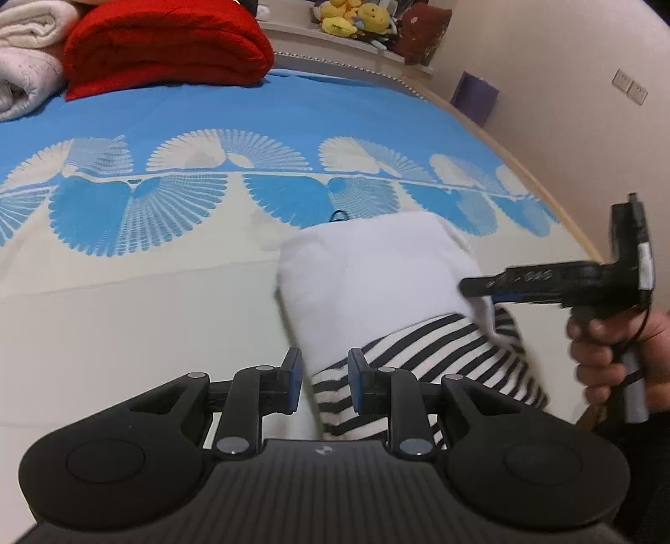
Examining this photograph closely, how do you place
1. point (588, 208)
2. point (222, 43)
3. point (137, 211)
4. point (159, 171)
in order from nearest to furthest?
point (137, 211)
point (159, 171)
point (222, 43)
point (588, 208)

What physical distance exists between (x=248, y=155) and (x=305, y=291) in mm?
348

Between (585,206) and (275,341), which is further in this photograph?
(585,206)

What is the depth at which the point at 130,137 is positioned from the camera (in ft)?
1.463

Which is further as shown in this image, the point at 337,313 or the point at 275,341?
the point at 275,341

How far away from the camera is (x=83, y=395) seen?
0.197 meters

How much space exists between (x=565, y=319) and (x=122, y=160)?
85.9cm

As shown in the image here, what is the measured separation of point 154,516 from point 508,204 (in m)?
0.896

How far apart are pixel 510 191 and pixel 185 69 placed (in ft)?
3.220

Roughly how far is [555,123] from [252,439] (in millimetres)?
1574

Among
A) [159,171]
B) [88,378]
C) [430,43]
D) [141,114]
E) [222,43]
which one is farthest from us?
[430,43]

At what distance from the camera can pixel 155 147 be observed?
443 mm

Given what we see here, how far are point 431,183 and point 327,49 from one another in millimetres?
979

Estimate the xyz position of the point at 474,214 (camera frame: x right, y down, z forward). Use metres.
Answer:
(0.318, -0.139, 0.605)

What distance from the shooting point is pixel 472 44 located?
1122mm

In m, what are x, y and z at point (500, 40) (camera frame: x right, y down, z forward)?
(0.896, -1.231, 1.049)

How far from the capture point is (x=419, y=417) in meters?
0.072

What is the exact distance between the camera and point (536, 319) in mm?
452

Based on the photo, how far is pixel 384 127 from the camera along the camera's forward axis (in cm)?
77.4

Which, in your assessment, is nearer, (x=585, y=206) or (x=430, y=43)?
(x=585, y=206)

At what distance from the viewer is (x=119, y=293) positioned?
0.883 ft

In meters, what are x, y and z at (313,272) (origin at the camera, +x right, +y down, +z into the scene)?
(-0.011, -0.006, 0.266)

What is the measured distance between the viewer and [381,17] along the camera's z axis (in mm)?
1088
